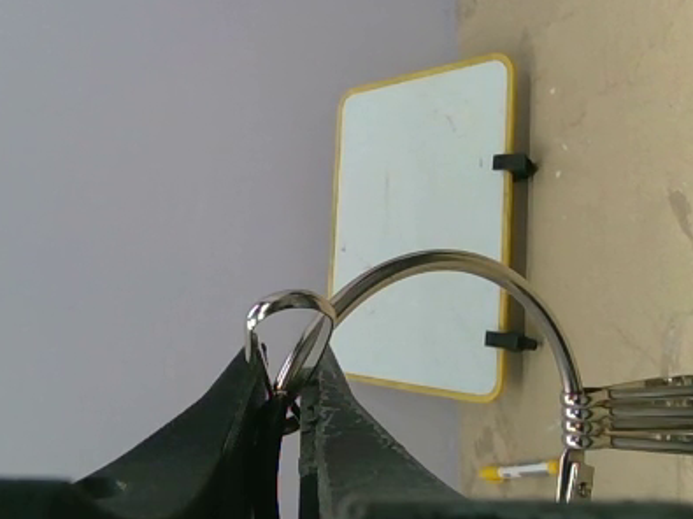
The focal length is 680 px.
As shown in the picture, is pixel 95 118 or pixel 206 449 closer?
pixel 206 449

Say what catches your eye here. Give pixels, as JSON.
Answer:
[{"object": "keyring", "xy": [458, 270]}]

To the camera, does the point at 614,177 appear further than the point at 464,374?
No

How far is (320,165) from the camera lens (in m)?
0.742

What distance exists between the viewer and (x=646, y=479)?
0.418m

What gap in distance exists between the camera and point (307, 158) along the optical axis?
0.740 metres

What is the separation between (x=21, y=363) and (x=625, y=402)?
24.68 inches

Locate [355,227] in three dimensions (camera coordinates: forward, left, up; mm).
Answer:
(689, -8, 33)

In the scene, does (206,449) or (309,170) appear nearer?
(206,449)

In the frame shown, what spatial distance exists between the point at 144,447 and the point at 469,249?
0.529 m

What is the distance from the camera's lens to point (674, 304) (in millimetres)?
400

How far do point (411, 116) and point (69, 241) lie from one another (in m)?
0.360

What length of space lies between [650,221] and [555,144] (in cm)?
14.1

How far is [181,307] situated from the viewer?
689 mm

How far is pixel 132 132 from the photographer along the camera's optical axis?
70.1cm

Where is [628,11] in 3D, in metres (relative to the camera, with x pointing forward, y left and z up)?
(0.455, -0.188, 0.166)

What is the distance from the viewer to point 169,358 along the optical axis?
680 millimetres

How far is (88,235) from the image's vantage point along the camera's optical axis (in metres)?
0.678
